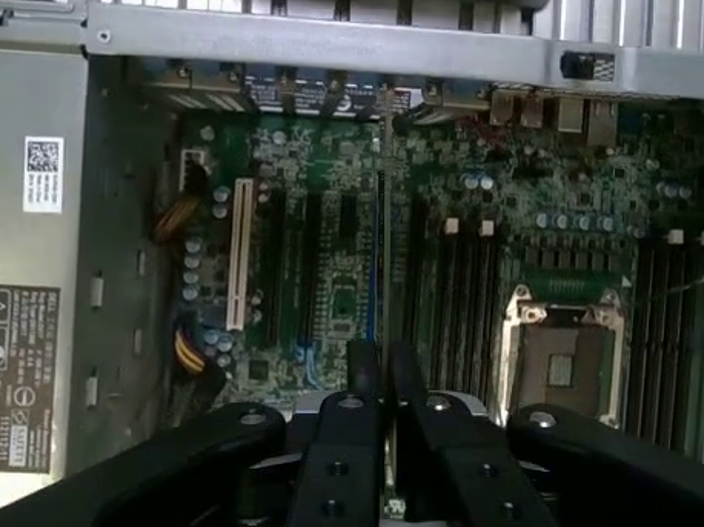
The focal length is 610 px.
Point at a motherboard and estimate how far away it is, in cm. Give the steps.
Position in the image: (477, 238)
Endpoints: (177, 245), (636, 261)
Size in the image = sqrt((636 - 177)**2 + (261 - 245)**2) = 459 px
Real size ~ 27.8 cm
Depth = focal length * real size / size in the image = 610 * 27.8 / 459 = 36.9 cm
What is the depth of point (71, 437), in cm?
21.3
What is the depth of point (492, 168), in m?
0.364
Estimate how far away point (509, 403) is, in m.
0.363
